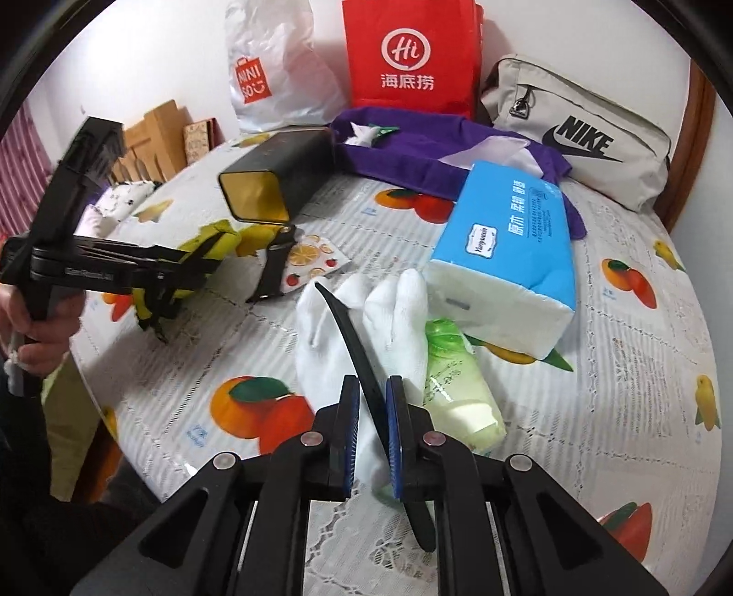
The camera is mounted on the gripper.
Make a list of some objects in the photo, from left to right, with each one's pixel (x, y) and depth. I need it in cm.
yellow black strap bundle: [204, 252]; 18.3 cm
fruit print card: [314, 256]; 22.9 cm
white glove: [395, 315]; 14.0 cm
purple fabric box: [407, 157]; 26.6 cm
green plastic packet: [461, 405]; 11.5 cm
blue tissue pack: [501, 267]; 13.6 cm

